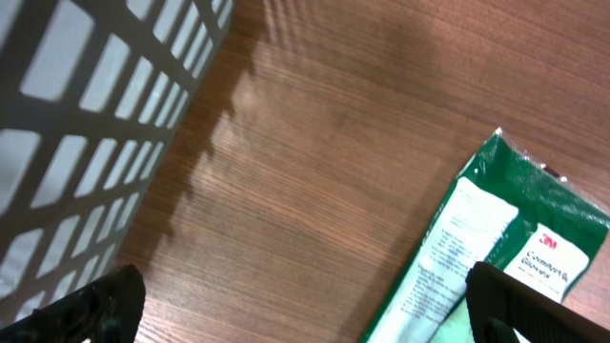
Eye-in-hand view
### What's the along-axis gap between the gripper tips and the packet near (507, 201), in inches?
5.5 in.

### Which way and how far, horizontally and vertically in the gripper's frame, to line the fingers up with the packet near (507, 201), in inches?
Right by 6.3 in, down by 2.2 in.

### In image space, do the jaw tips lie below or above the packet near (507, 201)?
Below.

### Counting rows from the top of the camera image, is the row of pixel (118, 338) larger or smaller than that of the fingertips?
Larger.

